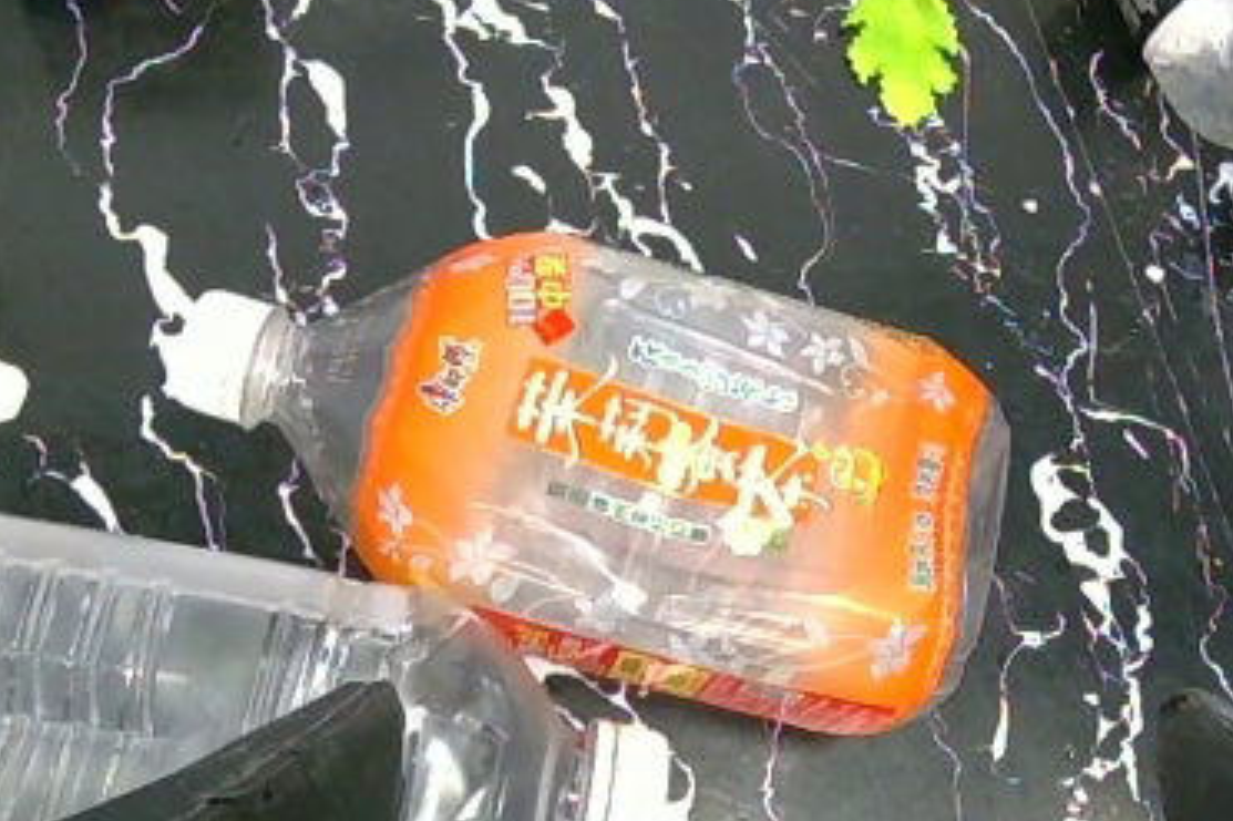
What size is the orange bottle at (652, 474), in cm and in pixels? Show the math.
Actual size ≈ 20.2 cm
Edge pixels: (192, 341), (993, 573)
Size in pixels = √((993 − 192)² + (573 − 341)²) = 834 px
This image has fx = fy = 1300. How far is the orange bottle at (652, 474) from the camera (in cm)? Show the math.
Distance = focal length × actual size / size in pixels = 1300 × 20.2 / 834 = 31.5 cm
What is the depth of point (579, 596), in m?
0.292
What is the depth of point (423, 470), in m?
0.287
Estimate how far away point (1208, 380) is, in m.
0.435
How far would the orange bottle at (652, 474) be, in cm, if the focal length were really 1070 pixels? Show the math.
Distance = focal length × actual size / size in pixels = 1070 × 20.2 / 834 = 25.9 cm
